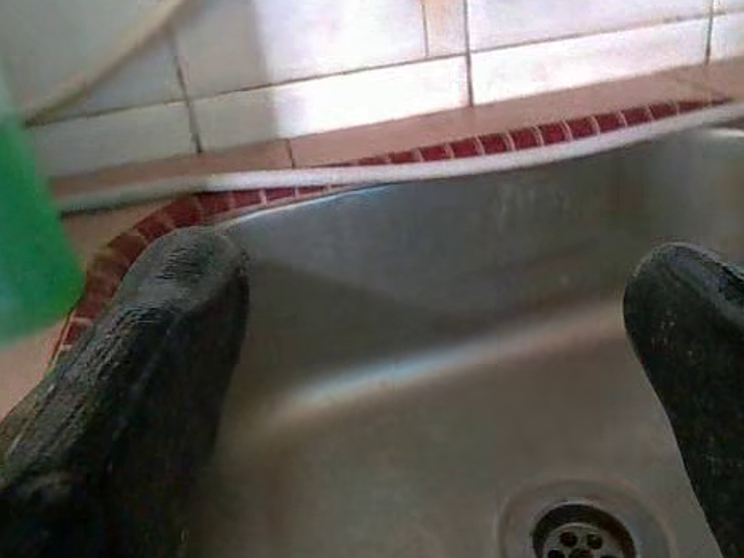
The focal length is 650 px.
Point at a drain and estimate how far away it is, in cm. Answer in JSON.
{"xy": [584, 549], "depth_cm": 31.9}
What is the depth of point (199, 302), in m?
0.079
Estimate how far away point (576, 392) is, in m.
0.403
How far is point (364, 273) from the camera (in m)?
0.385
